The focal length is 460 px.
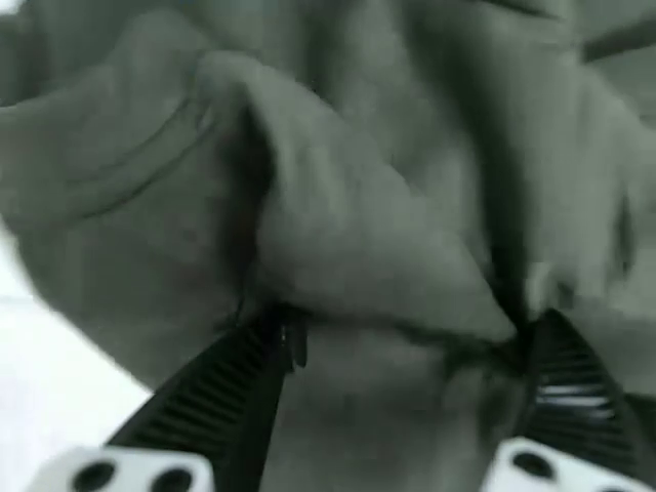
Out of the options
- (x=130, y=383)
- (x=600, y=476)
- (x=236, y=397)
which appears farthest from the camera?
(x=130, y=383)

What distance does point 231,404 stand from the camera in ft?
0.30

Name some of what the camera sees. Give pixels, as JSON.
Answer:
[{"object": "olive shirt", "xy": [337, 204]}]

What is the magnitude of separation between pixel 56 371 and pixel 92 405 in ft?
0.06

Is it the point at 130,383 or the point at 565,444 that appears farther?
the point at 130,383

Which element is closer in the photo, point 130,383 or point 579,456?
point 579,456

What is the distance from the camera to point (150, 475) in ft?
0.23

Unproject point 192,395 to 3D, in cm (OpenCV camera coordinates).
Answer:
(-2.7, 2.9, 9.2)

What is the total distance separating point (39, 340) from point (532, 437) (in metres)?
0.17

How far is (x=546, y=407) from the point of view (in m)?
0.09

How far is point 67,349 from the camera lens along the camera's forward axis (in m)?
0.18

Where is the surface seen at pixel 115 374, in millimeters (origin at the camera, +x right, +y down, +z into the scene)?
(-83, 50, 181)

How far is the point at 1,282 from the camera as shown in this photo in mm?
169

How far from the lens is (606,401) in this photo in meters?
0.09

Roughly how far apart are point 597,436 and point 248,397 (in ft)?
0.21

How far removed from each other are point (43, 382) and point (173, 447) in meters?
0.13

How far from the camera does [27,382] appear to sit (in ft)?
0.59

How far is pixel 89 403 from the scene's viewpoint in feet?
0.60
